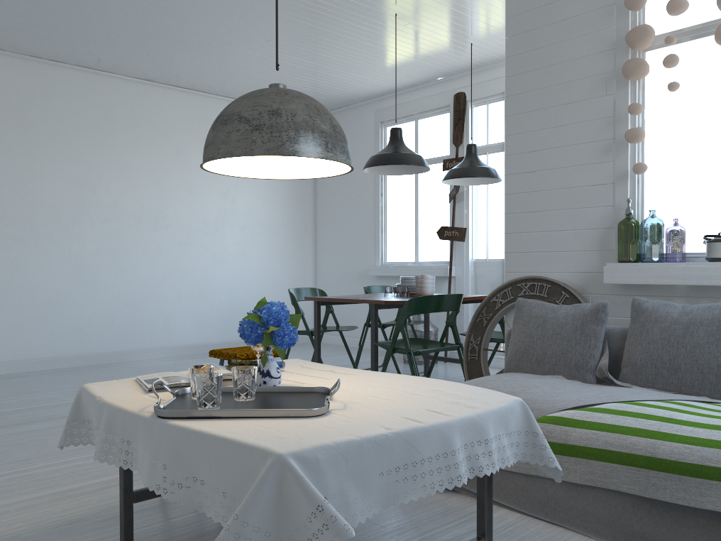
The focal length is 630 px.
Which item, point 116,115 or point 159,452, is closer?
point 159,452

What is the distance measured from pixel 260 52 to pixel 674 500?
6323 millimetres

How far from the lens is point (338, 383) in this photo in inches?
85.4

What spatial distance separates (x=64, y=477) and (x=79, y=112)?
549 centimetres

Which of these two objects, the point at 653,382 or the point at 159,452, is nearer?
the point at 159,452

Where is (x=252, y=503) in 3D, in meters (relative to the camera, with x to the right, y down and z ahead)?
(-0.28, 0.61, 1.63)

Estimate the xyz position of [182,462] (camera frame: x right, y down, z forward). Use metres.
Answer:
(-0.54, 0.59, 1.92)

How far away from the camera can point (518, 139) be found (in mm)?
4734

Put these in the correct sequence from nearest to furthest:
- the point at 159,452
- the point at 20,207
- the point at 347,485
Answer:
1. the point at 347,485
2. the point at 159,452
3. the point at 20,207

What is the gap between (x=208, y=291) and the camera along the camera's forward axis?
8.94m

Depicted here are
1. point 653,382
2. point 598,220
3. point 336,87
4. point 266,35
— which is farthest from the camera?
point 336,87

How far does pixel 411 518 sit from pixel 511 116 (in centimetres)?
309

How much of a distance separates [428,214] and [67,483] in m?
6.00

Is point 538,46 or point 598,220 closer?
point 598,220

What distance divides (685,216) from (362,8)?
364 cm

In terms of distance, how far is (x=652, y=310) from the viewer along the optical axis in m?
3.55

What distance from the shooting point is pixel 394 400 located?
2276 millimetres

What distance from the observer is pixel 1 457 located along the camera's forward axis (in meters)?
3.97

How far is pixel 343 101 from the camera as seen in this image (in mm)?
9370

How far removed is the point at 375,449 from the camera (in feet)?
5.96

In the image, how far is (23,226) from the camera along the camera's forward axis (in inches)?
288

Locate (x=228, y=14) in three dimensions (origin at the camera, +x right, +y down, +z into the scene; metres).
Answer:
(-1.29, -2.49, 6.18)

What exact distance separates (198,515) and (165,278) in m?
5.88
